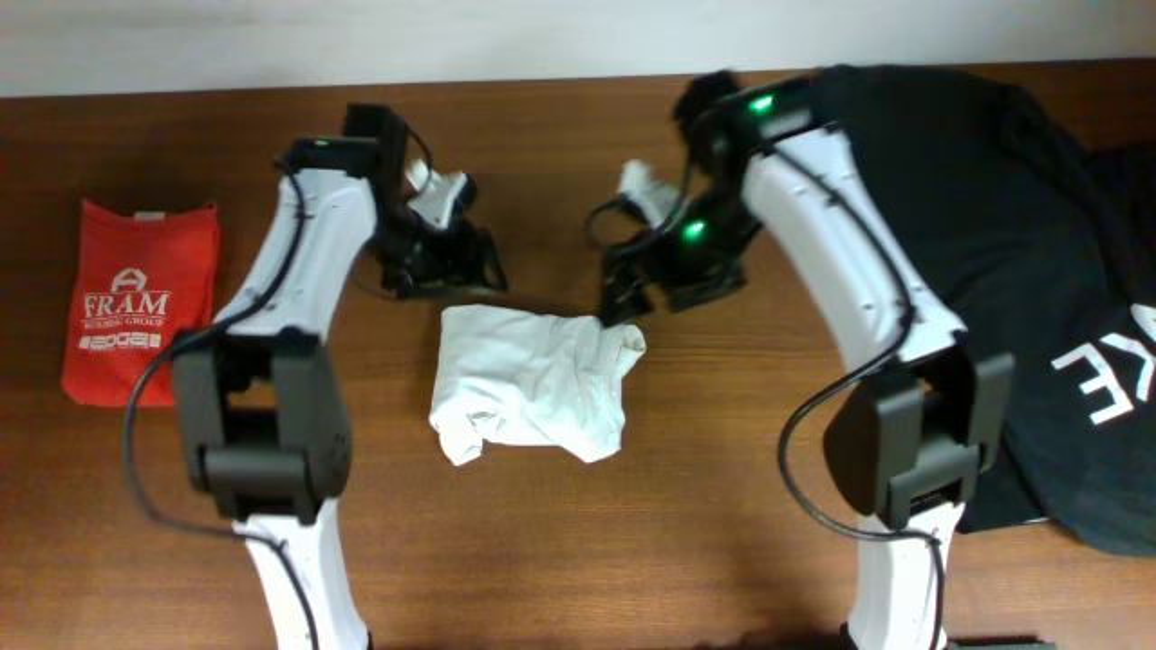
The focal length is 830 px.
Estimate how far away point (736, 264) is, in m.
0.760
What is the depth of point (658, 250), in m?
0.714
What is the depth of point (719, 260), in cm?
70.4
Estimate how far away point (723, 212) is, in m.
0.671
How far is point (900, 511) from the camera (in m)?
0.539
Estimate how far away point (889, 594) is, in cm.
61.0
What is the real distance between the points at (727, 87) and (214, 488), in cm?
49.2
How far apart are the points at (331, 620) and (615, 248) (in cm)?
37.8
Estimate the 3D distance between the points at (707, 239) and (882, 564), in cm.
28.5
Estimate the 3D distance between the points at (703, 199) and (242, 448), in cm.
40.5
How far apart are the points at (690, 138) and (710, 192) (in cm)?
5.2
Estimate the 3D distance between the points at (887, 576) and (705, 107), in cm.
38.7
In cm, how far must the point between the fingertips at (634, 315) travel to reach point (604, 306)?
5.9
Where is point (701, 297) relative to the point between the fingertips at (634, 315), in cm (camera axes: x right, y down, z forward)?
5.6, -1.6, -6.1
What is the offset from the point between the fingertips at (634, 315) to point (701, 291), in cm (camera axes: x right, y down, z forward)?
5.5, -2.0, -6.6
